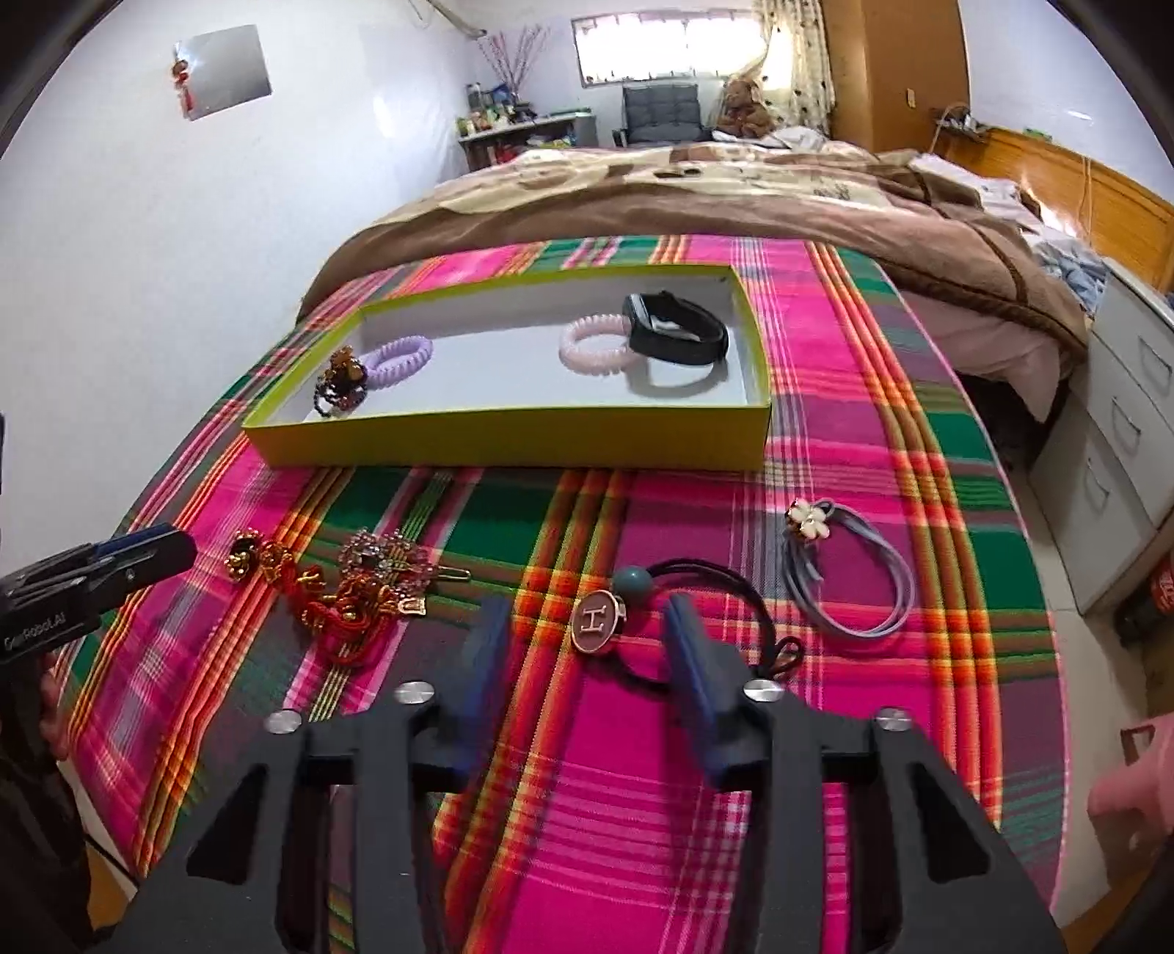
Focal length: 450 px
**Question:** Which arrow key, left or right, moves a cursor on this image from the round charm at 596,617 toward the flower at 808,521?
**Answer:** Right.

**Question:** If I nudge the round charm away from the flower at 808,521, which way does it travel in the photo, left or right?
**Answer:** Left.

